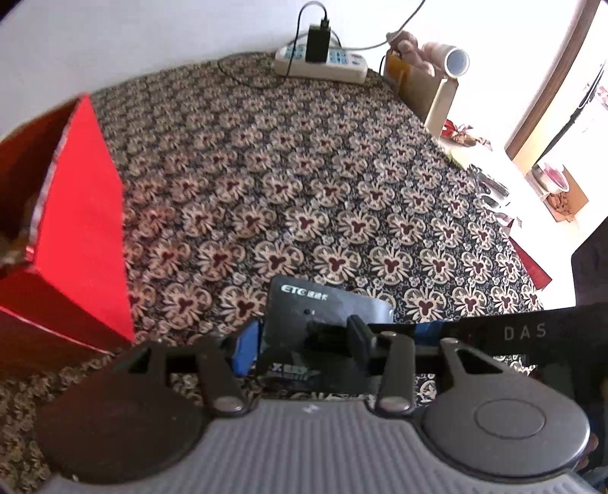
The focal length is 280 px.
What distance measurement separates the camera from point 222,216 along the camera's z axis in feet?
0.847

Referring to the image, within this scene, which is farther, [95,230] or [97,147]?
[97,147]

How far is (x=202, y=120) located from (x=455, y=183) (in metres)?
0.350

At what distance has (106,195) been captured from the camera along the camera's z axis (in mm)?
203

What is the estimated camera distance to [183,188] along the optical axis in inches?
10.62

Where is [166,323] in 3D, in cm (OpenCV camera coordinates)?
(-11.7, 5.6, 19.9)

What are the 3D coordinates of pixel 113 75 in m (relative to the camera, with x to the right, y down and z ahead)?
(-0.410, -0.363, 0.382)

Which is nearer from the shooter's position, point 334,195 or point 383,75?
point 334,195

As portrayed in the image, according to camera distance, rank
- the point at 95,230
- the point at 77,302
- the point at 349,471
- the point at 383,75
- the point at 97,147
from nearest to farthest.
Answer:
the point at 349,471, the point at 77,302, the point at 95,230, the point at 97,147, the point at 383,75

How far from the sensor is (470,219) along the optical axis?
30.1cm

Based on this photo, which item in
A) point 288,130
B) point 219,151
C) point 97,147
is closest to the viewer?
point 97,147

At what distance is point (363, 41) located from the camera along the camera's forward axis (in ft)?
1.699

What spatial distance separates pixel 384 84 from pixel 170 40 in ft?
1.418

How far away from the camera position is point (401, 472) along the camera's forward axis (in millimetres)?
38

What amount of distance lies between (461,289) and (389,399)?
226mm

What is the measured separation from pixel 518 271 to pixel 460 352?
270 millimetres

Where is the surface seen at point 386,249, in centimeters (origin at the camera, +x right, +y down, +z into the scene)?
(6.8, -0.4, 26.2)

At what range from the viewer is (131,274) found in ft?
0.704

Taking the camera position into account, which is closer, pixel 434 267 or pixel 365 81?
pixel 434 267

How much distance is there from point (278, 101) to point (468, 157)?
1.486 feet

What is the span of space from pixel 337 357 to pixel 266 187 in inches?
7.65

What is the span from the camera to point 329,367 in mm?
143

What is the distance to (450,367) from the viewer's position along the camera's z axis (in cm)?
7.3
